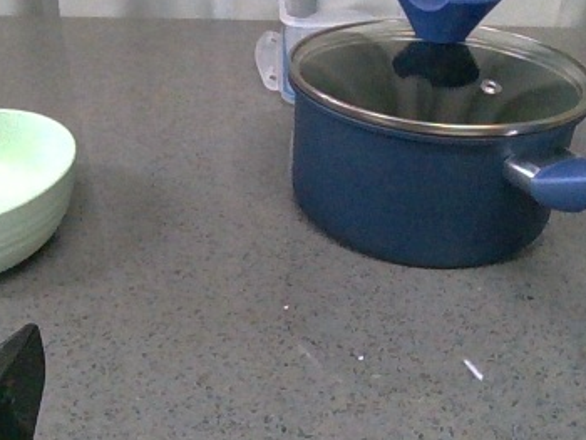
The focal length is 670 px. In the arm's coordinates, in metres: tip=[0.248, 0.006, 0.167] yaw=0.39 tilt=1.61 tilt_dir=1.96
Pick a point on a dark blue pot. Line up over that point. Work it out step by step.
Dark blue pot: pixel (434, 178)
Spot straight below the gripper: below the image
Offset right in the image ~ 0.082 m
Offset up in the image ~ 0.219 m
Image right, in the arm's axes = (cos(yaw), sin(yaw)) = (cos(0.39), sin(0.39)) = (0.925, 0.380)
Image up, in the arm's axes = (-sin(yaw), cos(yaw)) = (-0.380, 0.925)
Move = offset right * image right + offset up * image up = 0.082 * (0.925, 0.380) + 0.219 * (-0.380, 0.925) = (-0.007, 0.234) m
Target = tip + move = (0.248, 0.006) + (-0.007, 0.234) = (0.241, 0.240) m
Distance to move = sqrt((-0.007)**2 + 0.234**2) = 0.234 m
Already lined up (within 0.02 m)? 0.234 >= 0.02, so no
